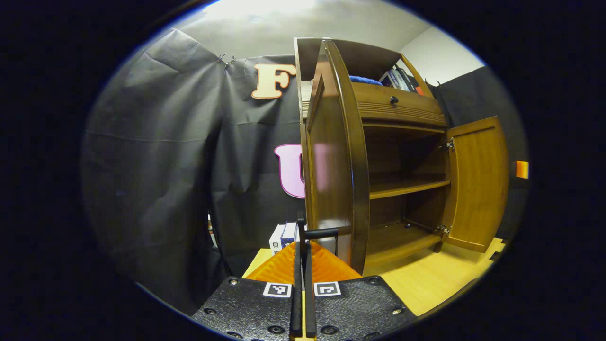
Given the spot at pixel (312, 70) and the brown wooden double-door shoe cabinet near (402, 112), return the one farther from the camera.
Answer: spot at pixel (312, 70)
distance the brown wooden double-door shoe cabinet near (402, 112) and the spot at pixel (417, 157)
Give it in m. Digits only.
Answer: 0.353
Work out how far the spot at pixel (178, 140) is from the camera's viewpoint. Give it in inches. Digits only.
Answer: 15.1
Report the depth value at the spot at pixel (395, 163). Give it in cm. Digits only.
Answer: 68.2
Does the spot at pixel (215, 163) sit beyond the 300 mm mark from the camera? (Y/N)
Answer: Y.
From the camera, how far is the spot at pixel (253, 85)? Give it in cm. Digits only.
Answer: 68.9
